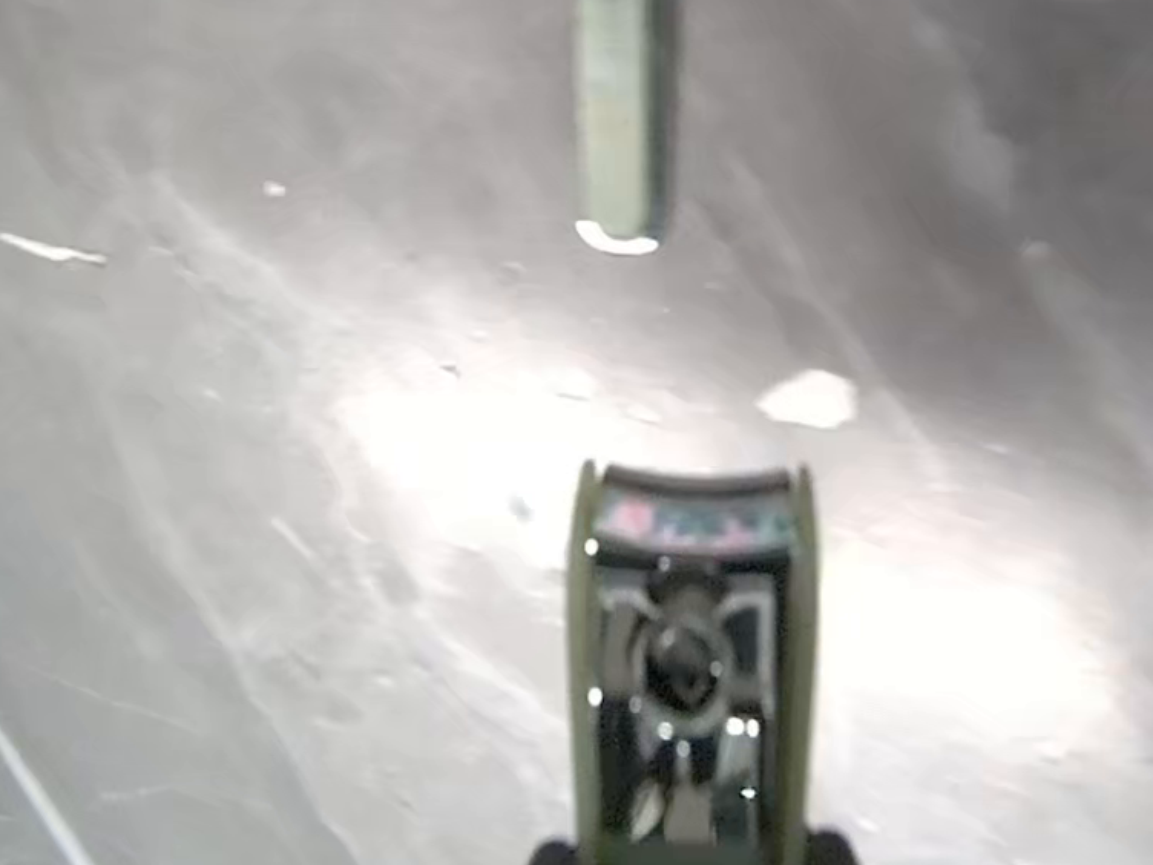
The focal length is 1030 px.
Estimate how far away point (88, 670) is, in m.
0.184
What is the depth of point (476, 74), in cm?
15.1
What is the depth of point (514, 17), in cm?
14.8
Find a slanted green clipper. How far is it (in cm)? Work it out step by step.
Position in the image: (670, 743)
Edge pixels: (581, 847), (802, 847)
Apparent size = 802 - 581 = 221 px
Real size ≈ 1.7 cm
Depth = focal length * real size / apparent size = 1030 * 1.7 / 221 = 7.9 cm
